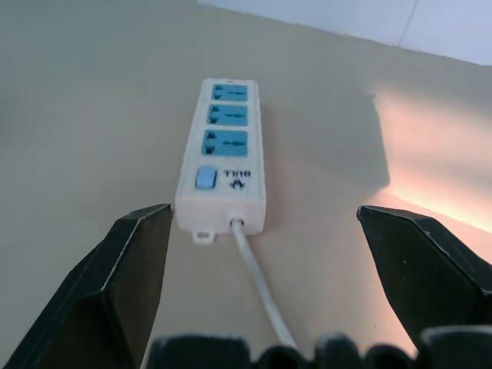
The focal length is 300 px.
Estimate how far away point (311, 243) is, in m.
0.193
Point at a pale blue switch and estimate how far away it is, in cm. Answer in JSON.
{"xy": [205, 173], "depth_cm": 18.4}
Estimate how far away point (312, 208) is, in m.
0.215
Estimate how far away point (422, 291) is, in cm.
7.1
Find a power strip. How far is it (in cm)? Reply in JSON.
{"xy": [221, 191], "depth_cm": 17.6}
